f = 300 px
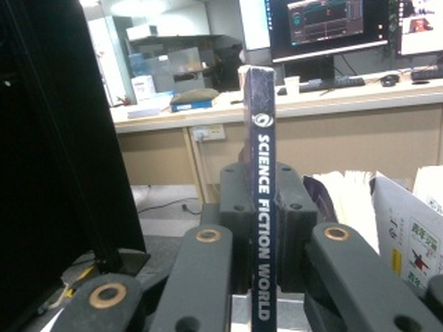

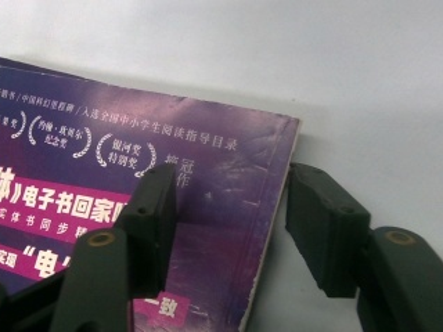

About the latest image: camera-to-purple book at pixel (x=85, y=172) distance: 0.13 m
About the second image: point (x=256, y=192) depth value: 0.09 m
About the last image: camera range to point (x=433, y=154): 0.10 m
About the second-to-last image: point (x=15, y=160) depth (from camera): 1.25 m
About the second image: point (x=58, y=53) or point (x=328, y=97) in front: point (x=328, y=97)
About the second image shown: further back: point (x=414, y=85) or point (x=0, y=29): point (x=0, y=29)
